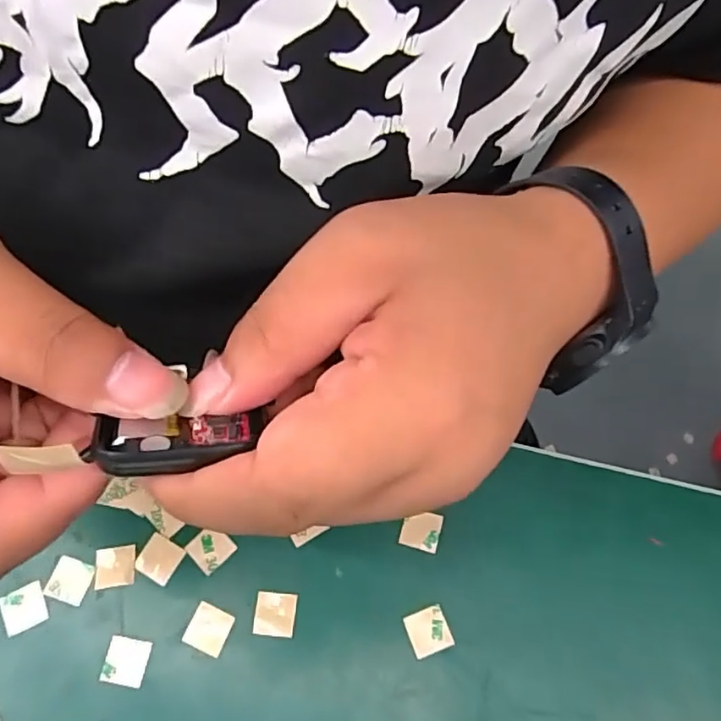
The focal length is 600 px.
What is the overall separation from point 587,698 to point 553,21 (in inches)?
9.08

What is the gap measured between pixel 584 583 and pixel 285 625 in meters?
0.119

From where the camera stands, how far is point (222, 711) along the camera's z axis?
21.7 centimetres

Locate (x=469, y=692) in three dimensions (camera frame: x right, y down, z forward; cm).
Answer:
(4.0, 12.2, 22.0)

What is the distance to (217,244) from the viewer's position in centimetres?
23.4

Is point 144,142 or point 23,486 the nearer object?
point 23,486

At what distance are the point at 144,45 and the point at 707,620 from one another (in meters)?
0.283

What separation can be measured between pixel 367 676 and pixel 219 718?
0.181ft

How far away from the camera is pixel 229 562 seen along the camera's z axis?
237 millimetres

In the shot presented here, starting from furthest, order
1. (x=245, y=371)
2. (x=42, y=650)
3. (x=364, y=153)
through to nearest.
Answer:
(x=42, y=650), (x=364, y=153), (x=245, y=371)

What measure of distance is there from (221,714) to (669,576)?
0.180 metres

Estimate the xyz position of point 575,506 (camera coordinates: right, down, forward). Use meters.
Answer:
(0.090, 0.061, 0.250)

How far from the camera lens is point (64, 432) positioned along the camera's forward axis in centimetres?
17.3

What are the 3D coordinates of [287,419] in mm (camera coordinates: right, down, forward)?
(-17, 14, 139)

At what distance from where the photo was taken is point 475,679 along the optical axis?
222mm

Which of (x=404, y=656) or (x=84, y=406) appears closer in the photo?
(x=84, y=406)

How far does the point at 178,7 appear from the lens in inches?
6.65

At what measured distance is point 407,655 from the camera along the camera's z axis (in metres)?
0.225

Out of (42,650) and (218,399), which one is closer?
(218,399)

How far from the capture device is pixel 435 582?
23.6cm

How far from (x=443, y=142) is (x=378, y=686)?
19.6cm

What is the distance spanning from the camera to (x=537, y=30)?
0.577 feet

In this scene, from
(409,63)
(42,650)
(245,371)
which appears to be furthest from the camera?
(42,650)
